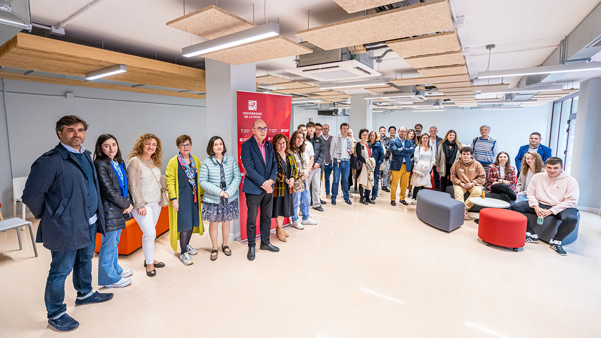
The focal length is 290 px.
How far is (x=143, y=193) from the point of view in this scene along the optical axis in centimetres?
315

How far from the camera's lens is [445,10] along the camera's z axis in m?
2.54

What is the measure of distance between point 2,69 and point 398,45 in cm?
671

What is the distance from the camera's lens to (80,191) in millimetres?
2432

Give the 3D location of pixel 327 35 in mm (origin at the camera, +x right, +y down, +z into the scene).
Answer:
(308, -1517, 3248)

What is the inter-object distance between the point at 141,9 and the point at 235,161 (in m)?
2.19

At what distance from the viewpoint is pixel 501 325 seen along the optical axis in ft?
8.43

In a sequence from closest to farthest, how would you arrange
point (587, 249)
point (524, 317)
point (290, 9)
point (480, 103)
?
point (524, 317) → point (290, 9) → point (587, 249) → point (480, 103)

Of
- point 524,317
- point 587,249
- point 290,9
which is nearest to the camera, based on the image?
point 524,317

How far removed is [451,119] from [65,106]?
16.4 m

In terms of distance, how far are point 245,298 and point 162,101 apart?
7.87 m

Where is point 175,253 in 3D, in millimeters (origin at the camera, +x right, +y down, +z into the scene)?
(-1729, 1169, 3953)

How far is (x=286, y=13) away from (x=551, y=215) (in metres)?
4.84

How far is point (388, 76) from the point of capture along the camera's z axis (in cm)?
807

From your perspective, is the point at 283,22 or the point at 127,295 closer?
the point at 127,295

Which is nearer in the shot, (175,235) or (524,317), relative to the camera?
(524,317)

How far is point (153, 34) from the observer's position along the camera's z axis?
176 inches

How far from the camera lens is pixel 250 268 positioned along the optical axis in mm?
3541

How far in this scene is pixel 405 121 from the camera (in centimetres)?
1728

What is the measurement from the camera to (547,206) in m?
4.33

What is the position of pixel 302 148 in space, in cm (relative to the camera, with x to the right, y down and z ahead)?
(3, -34, 470)

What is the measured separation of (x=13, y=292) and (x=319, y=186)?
473 cm

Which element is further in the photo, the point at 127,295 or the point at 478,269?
the point at 478,269
